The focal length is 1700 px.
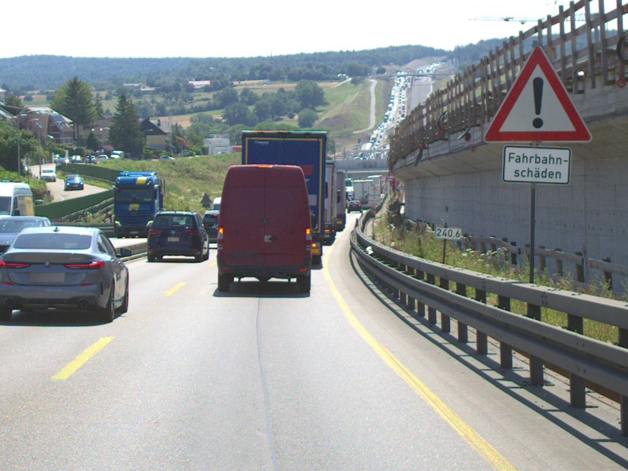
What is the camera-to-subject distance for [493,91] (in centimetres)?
4729

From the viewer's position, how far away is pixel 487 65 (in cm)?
4701

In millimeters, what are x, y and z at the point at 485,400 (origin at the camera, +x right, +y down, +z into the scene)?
(1528, 1457, 15180)

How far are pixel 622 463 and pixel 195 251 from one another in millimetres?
43196

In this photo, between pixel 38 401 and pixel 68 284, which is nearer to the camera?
pixel 38 401

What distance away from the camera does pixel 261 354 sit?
19622 millimetres

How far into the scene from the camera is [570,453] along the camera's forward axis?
11702 millimetres

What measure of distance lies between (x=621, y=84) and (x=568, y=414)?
15090 mm

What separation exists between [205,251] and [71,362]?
35.3 meters

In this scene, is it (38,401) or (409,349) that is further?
(409,349)

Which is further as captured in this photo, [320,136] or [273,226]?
[320,136]

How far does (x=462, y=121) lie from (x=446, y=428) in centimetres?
4228

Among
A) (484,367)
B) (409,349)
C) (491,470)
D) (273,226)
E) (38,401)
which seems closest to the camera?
(491,470)

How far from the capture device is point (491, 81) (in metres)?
47.1

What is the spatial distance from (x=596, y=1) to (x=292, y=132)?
21601mm

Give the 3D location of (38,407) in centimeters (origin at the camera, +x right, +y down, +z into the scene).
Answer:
(-227, 141, 1391)

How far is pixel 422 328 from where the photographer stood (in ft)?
82.9

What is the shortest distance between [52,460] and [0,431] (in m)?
1.66

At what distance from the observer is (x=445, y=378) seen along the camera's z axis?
17372 millimetres

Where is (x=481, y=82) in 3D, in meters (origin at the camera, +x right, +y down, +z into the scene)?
(4.86, -4.43, 49.66)

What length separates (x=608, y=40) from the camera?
29642 millimetres

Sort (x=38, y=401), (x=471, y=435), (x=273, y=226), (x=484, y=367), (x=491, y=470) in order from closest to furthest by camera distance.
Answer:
(x=491, y=470) < (x=471, y=435) < (x=38, y=401) < (x=484, y=367) < (x=273, y=226)

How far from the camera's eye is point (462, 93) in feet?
180
